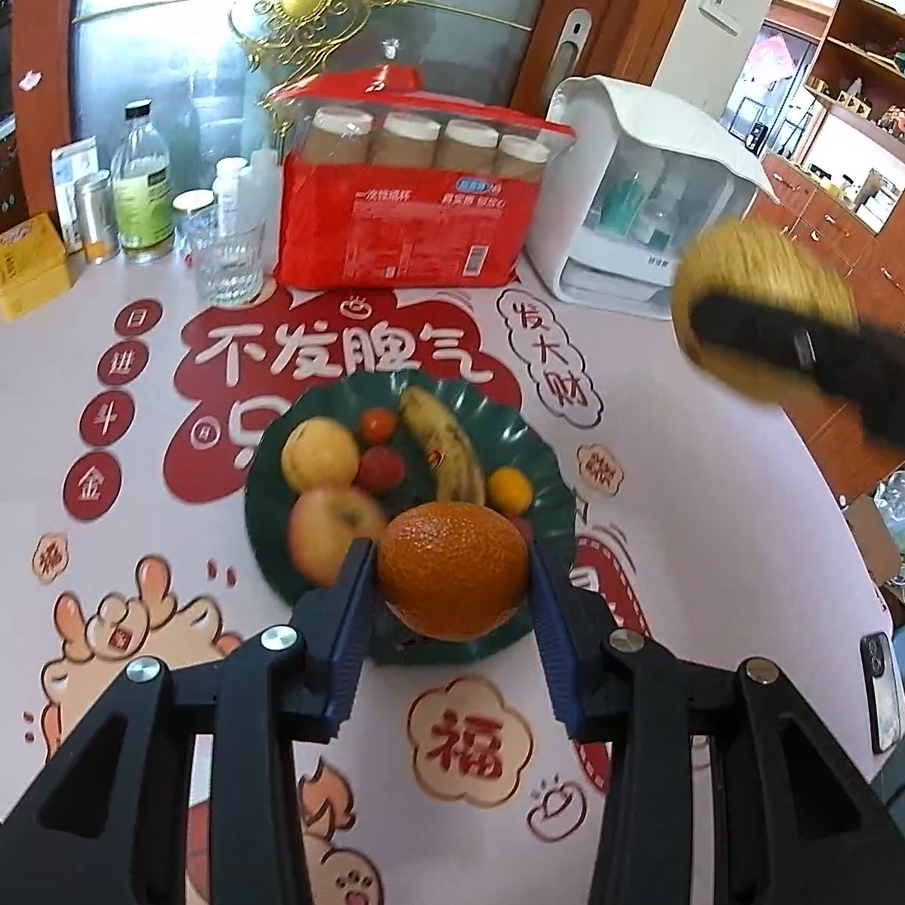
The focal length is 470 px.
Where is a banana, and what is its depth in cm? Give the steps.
Location: (445, 451)
Edge pixels: (425, 456), (469, 437)
Apparent span = √((469 - 425)² + (456 - 437)²) = 48 px
Physical span ≈ 3.5 cm
Depth = focal length · physical span / apparent span = 470 · 3.5 / 48 = 34.3 cm
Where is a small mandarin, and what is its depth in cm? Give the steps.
Location: (509, 490)
Edge pixels: (486, 479), (531, 501)
Apparent span = √((531 - 486)² + (501 - 479)²) = 50 px
Physical span ≈ 3.8 cm
Depth = focal length · physical span / apparent span = 470 · 3.8 / 50 = 35.7 cm
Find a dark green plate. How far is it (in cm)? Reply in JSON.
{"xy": [267, 520], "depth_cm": 28.3}
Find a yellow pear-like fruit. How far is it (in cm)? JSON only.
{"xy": [320, 451], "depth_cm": 29.1}
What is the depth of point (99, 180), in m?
0.36
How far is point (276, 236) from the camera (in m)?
0.44
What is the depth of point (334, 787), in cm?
20.9
